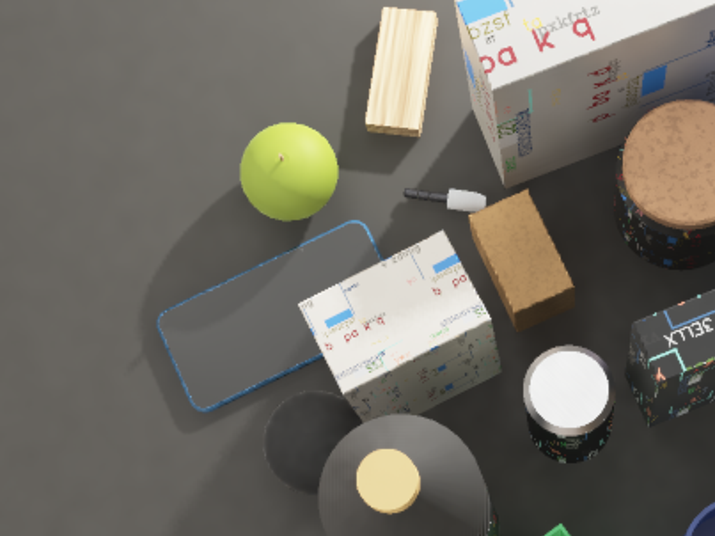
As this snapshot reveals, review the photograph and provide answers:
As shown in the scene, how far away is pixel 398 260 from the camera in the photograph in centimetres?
110.3

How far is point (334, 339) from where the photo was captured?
1.096 meters

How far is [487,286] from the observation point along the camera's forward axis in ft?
4.172

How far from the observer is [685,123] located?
1.165 m

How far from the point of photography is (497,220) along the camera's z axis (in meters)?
1.214

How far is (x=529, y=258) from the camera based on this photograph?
3.959 feet

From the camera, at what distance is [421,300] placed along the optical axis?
1.096 metres

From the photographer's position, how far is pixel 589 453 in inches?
47.62
